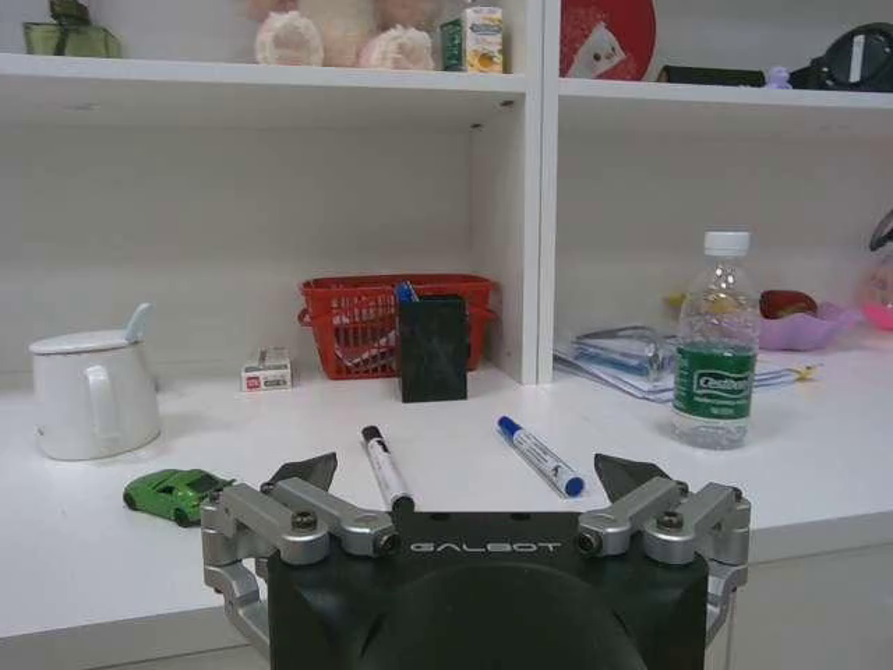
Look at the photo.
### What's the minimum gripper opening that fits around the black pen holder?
2.9 in

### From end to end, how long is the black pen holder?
4.3 in

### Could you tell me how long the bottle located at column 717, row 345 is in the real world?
6.8 in

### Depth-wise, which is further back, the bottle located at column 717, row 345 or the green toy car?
the bottle

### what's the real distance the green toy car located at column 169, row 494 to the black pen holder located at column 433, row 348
11.6 in

